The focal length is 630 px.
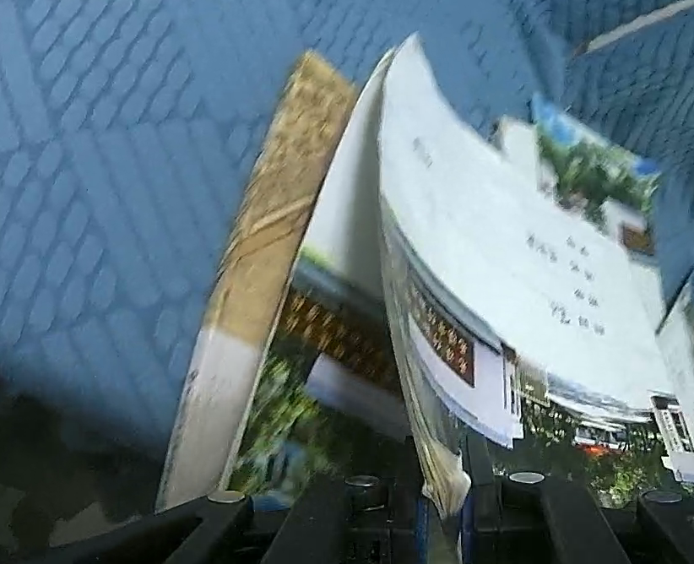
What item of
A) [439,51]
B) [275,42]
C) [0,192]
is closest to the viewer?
[0,192]

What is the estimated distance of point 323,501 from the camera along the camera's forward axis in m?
0.098

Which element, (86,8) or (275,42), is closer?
(86,8)

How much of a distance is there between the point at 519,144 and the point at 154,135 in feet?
0.794

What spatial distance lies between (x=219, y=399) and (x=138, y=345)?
3.5 cm

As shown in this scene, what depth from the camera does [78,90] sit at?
0.218 m

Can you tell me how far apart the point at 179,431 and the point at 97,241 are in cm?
7.3

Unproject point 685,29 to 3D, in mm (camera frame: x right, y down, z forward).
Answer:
(237, -190, 388)

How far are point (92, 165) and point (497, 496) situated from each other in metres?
0.183

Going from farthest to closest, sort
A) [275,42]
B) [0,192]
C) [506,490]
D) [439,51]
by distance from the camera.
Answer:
[439,51], [275,42], [0,192], [506,490]

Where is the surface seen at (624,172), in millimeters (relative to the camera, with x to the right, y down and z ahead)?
(222, -92, 477)

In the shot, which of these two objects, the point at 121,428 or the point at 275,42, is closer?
the point at 121,428

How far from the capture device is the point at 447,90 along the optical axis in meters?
0.356

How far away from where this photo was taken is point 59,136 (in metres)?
0.212

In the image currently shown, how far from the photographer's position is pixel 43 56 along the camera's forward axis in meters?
0.210

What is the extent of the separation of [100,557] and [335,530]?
1.38 inches

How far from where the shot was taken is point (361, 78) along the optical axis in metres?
0.310

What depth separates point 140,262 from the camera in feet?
0.736

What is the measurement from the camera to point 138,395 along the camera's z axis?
0.709 ft

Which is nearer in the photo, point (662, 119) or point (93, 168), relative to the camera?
point (93, 168)

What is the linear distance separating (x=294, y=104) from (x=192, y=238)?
0.078 meters

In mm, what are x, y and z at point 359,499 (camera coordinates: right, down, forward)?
(1, 37, 105)

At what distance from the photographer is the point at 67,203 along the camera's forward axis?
0.687 feet
